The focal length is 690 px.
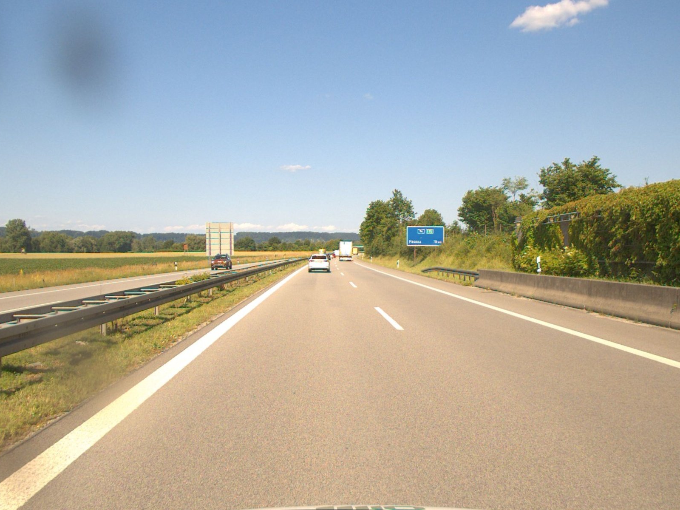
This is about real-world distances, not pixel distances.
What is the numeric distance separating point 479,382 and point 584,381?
133cm

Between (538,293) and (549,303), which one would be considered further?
(538,293)

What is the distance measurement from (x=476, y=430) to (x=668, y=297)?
12.2 m

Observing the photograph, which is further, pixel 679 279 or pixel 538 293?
pixel 538 293

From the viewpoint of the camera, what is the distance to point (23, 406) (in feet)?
21.2

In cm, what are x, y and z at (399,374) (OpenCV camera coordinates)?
(76, 145, 879)

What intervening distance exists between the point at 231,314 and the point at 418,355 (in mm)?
7441

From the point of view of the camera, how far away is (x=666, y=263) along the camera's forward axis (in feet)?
64.8

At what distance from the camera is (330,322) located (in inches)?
601

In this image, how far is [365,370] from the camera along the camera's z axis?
9.07 metres

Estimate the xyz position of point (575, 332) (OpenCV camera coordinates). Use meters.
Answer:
(4.78, 1.50, 14.00)

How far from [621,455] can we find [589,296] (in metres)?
16.4

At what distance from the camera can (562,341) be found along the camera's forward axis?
12349mm

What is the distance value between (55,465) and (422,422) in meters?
3.13

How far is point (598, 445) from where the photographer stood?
562 cm

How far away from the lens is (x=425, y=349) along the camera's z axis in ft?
36.3

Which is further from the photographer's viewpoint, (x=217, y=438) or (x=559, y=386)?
(x=559, y=386)

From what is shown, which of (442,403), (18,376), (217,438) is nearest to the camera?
(217,438)

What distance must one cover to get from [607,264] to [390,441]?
19798mm

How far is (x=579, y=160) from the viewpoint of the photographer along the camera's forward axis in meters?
42.8

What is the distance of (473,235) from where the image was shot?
60246 mm

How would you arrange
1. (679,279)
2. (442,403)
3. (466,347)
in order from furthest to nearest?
1. (679,279)
2. (466,347)
3. (442,403)

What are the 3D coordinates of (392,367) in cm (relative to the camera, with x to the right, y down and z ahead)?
(71, 143, 919)
